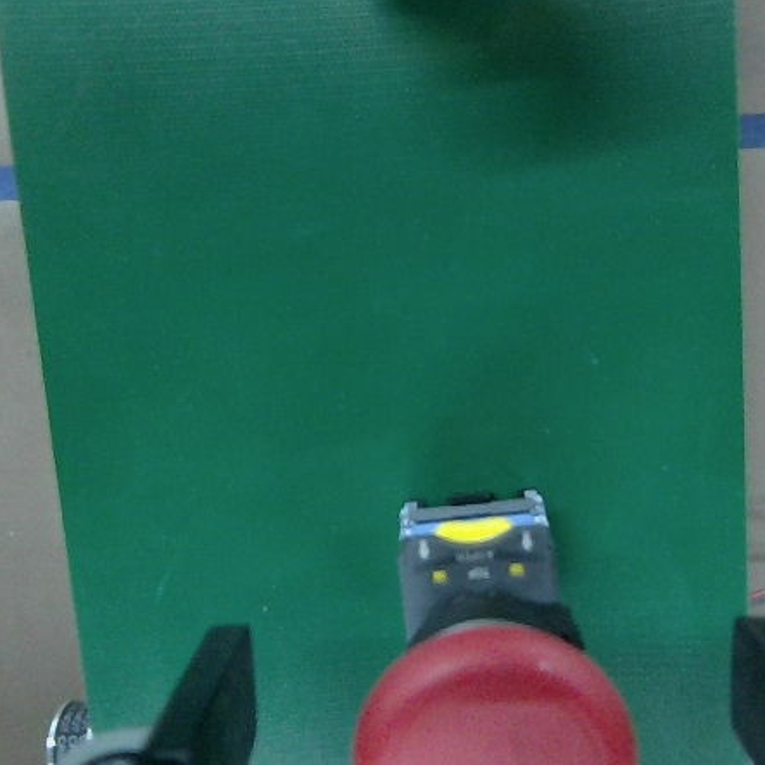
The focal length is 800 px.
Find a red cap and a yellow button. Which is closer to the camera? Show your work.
Red cap: at (506, 695), depth ≈ 12.7 cm
Yellow button: at (480, 531), depth ≈ 16.4 cm
Depths: 12.7 < 16.4
Closer: red cap
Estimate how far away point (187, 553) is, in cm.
17.5
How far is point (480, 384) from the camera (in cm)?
17.0
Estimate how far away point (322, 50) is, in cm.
16.1
